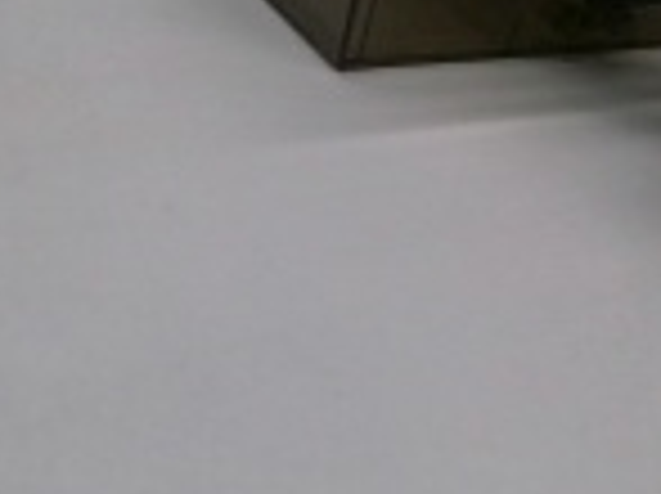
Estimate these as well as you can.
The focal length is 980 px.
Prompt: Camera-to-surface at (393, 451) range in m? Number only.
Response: 0.215

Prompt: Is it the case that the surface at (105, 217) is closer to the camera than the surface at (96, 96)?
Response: Yep

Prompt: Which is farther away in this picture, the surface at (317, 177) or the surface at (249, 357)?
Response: surface at (317, 177)

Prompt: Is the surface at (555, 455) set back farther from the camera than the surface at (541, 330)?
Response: Nope

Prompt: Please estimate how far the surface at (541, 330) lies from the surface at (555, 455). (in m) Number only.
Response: 0.046

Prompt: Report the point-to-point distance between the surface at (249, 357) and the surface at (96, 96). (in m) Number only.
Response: 0.119

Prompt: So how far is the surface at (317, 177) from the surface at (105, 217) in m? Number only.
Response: 0.069

